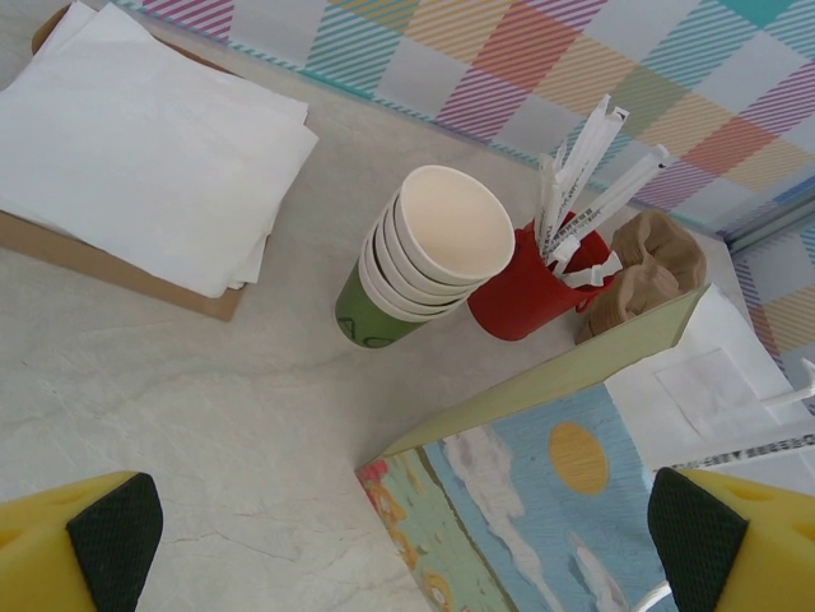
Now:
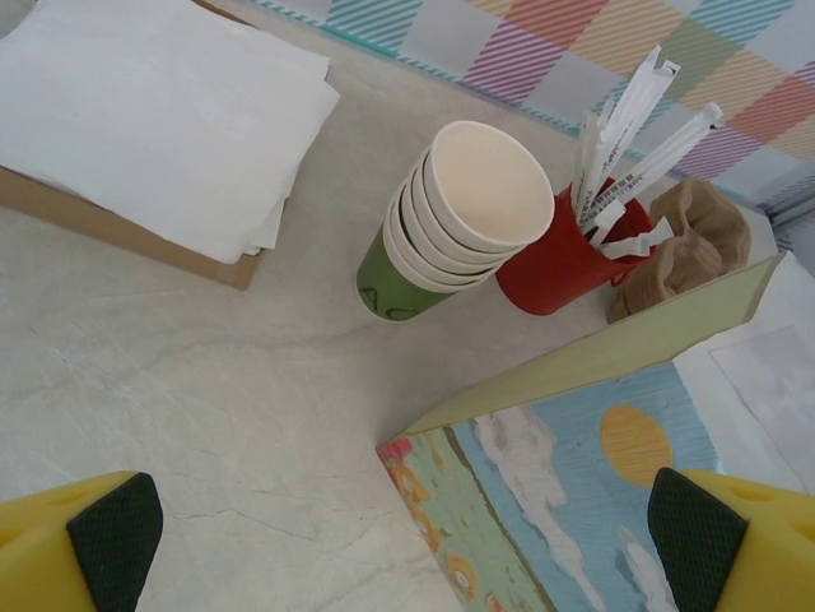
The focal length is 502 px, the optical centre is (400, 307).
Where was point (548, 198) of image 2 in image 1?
[508, 234]
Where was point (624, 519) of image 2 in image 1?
[573, 525]
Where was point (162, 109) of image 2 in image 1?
[151, 153]
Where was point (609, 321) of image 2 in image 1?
[576, 344]
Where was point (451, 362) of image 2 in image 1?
[426, 387]
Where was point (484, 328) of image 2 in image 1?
[458, 354]
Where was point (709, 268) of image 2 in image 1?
[667, 293]
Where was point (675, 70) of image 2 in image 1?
[624, 116]
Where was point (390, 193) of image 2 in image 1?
[365, 228]
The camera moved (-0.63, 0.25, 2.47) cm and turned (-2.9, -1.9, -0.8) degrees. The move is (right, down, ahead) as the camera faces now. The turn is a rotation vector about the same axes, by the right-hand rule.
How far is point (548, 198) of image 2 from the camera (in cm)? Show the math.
In image 1: (508, 234)
Lens distortion: small
With the camera's turn undone = (508, 234) rotated by (2.9, 1.9, 0.8) degrees = (528, 209)
Shift in x = 528 - 548 = -20 px
Pixels from centre = 528 - 400 = 128 px
Depth = (focal length * move right - pixels from centre * move ahead) / shift = (502 * (-0.63) - 128 * 2.47) / (-20) = (-316.26 - 316.16) / (-20) = -632.42 / (-20) = 31.6 cm
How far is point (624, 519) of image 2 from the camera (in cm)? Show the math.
In image 1: (573, 525)
Lens distortion: small
With the camera's turn undone = (573, 525) rotated by (2.9, 1.9, 0.8) degrees = (585, 500)
Shift in x = 585 - 624 = -39 px
Pixels from centre = 585 - 400 = 185 px
Depth = (focal length * move right - pixels from centre * move ahead) / shift = (502 * (-0.63) - 185 * 2.47) / (-39) = (-316.26 - 456.95) / (-39) = -773.21 / (-39) = 19.8 cm
